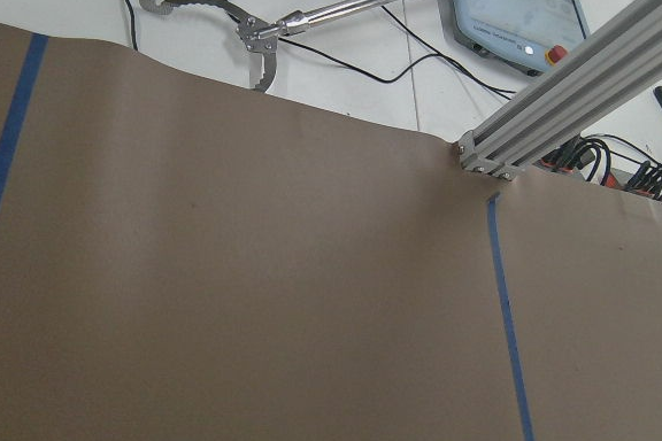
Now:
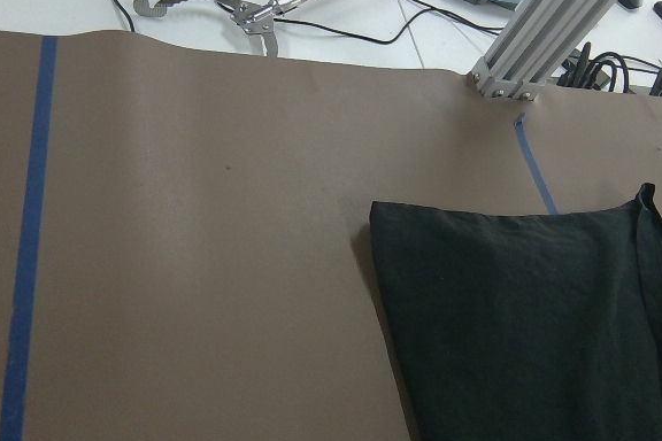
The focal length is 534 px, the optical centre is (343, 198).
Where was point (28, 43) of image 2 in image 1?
[16, 38]
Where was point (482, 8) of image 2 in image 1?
[488, 63]
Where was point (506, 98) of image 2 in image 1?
[485, 174]
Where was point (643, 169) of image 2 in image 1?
[600, 265]
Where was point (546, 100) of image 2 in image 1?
[525, 182]
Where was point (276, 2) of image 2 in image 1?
[284, 24]
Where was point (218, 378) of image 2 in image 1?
[136, 425]
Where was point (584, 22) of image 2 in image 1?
[572, 124]
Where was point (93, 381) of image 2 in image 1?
[10, 411]
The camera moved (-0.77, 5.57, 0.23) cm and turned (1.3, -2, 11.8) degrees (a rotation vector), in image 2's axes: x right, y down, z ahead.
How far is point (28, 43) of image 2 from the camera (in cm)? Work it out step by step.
In image 1: (16, 38)
Lens distortion: small
Without the rotation = (16, 38) rotated by (-1.3, 2, -11.8) degrees = (19, 121)
Disparity in y = 121 - 43 = 78 px
Pixels from centre = 121 - 198 = -77 px
Depth = (focal length * move down - pixels from centre * move ahead) / disparity = (534 * 5.57 - (-77) * 0.23) / 78 = (2974.38 - (-17.71)) / 78 = 2992.09 / 78 = 38.4 cm
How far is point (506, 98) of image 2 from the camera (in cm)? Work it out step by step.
In image 1: (485, 174)
Lens distortion: small
Without the rotation = (485, 174) rotated by (-1.3, 2, -11.8) degrees = (498, 155)
Disparity in y = 155 - 98 = 57 px
Pixels from centre = 155 - 198 = -43 px
Depth = (focal length * move down - pixels from centre * move ahead) / disparity = (534 * 5.57 - (-43) * 0.23) / 57 = (2974.38 - (-9.89)) / 57 = 2984.27 / 57 = 52.4 cm
